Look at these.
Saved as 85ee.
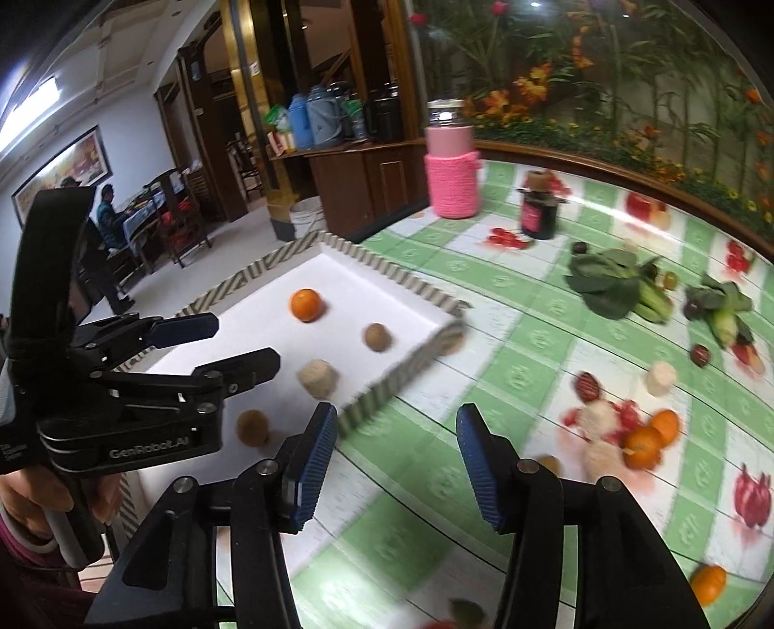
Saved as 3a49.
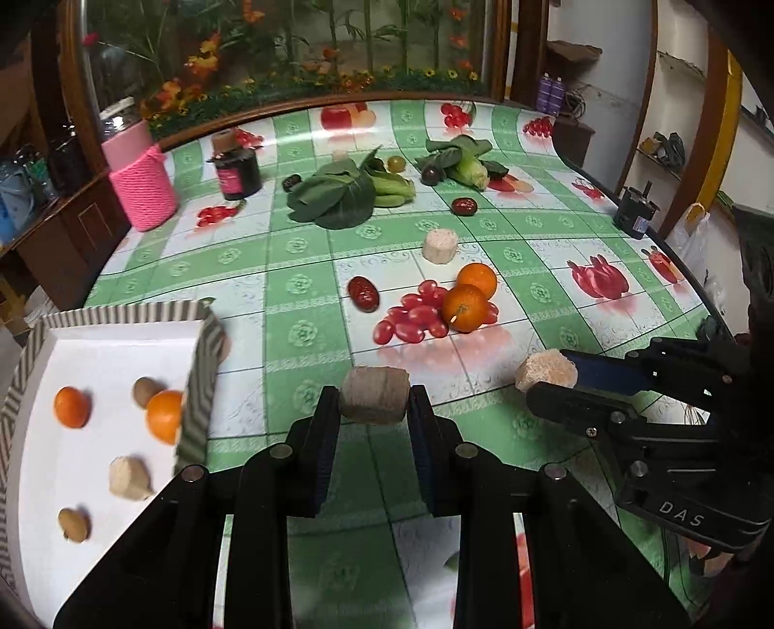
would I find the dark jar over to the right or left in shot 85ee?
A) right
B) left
A
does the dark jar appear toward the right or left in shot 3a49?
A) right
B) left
B
